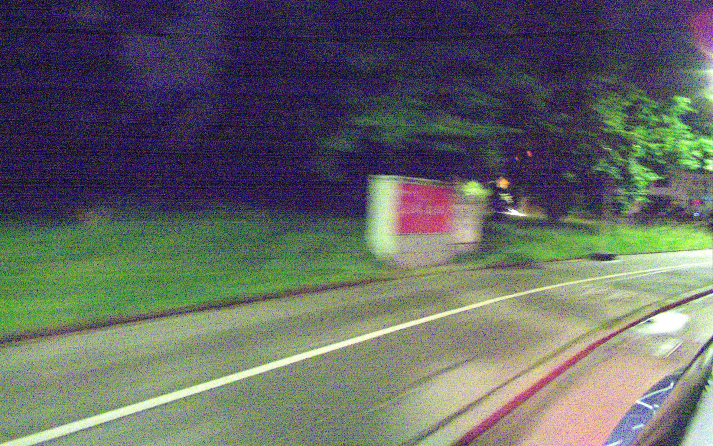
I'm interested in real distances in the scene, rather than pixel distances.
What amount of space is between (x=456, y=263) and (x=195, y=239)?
5.75m

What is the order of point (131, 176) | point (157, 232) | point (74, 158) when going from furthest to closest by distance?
point (131, 176) > point (74, 158) > point (157, 232)

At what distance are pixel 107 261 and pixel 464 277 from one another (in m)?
6.13

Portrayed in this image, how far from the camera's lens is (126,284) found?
15.1 feet

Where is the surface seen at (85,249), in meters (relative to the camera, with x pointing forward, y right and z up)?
(5.13, -3.71, -0.41)

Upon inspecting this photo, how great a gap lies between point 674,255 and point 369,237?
475 inches

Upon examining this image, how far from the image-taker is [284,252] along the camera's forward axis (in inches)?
265

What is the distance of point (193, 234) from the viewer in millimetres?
6392

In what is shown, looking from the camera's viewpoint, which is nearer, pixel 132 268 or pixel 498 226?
pixel 132 268

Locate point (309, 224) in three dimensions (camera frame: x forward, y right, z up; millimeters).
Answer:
(9938, -1132, -157)

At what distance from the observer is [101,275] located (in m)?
4.53

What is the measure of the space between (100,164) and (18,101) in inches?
263

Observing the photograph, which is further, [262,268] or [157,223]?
[157,223]

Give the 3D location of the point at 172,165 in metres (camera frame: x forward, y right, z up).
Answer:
(16.55, -8.06, 2.29)

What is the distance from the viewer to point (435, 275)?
756 centimetres

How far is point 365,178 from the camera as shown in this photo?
946 inches

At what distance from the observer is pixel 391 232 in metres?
7.71

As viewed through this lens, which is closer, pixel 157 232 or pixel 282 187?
pixel 157 232

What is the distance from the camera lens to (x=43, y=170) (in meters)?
11.9

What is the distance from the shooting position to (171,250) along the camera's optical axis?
18.8 feet

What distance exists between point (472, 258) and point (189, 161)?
11.6 meters

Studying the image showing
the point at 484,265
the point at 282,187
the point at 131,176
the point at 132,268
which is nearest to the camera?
the point at 132,268

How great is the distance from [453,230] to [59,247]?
24.9 feet
